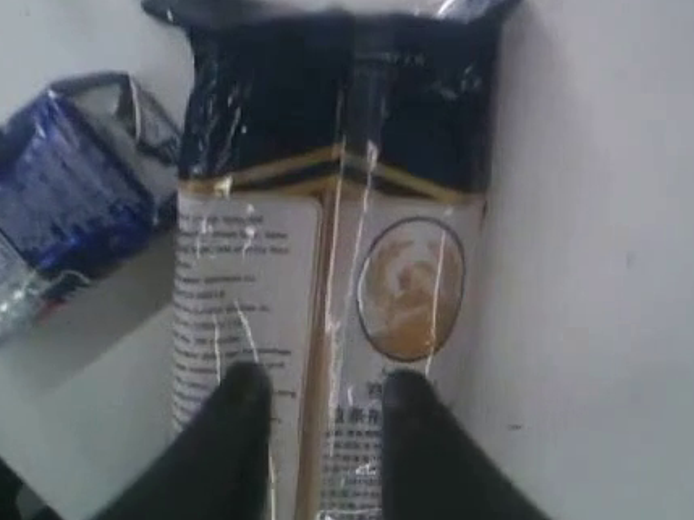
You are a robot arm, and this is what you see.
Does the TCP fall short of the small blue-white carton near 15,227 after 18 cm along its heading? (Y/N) N.
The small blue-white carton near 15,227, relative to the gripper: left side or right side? It's left for the small blue-white carton near 15,227.
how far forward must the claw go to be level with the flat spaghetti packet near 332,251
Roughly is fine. That'd be 0.09 m.
